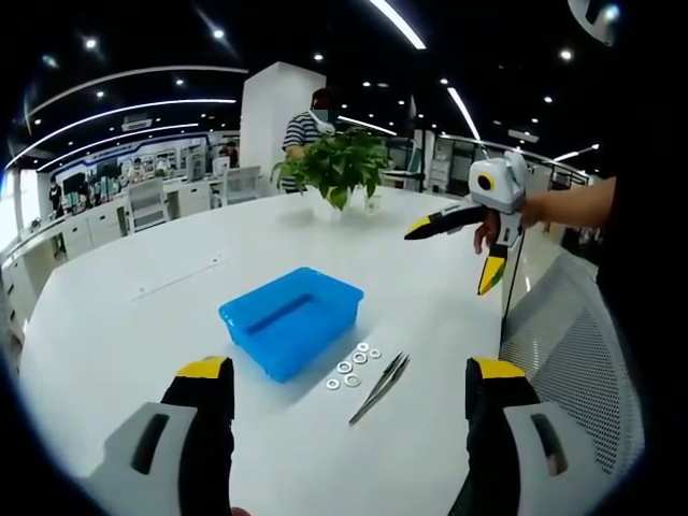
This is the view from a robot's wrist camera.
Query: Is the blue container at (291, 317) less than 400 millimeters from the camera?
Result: Yes.
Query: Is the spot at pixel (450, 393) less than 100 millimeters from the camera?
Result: No.
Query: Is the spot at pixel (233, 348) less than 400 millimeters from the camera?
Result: Yes.
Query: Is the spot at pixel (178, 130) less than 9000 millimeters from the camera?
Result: Yes.
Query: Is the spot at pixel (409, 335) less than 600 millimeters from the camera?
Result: Yes.
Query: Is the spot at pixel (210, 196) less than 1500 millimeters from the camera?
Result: No.
